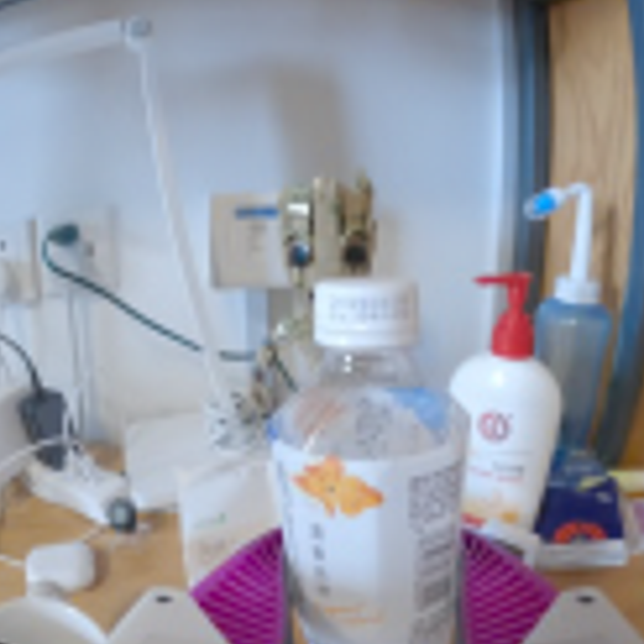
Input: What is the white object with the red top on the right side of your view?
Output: It is a white pump bottle.
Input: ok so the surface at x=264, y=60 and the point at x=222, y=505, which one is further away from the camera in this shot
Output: The surface at x=264, y=60.
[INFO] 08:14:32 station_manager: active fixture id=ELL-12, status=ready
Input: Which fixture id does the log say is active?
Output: ELL-12
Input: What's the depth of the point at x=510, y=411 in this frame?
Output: Approximately 257mm.
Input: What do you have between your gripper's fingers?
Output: A clear plastic bottle with a label.
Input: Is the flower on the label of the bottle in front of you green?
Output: No, it's orange.
